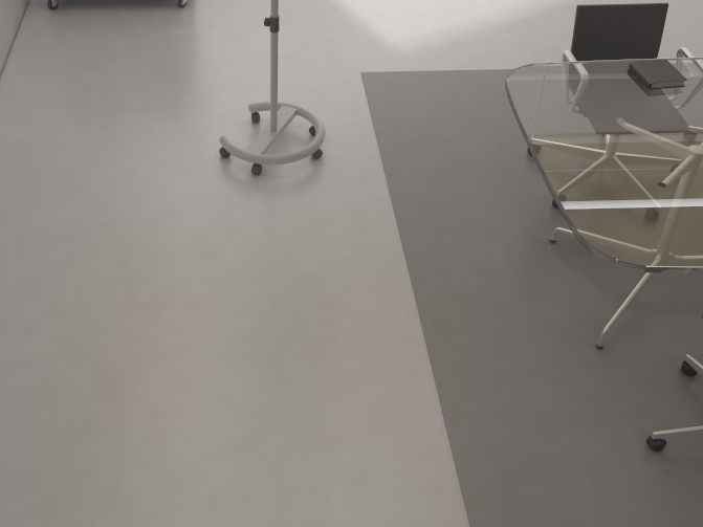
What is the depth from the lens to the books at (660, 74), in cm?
387.7
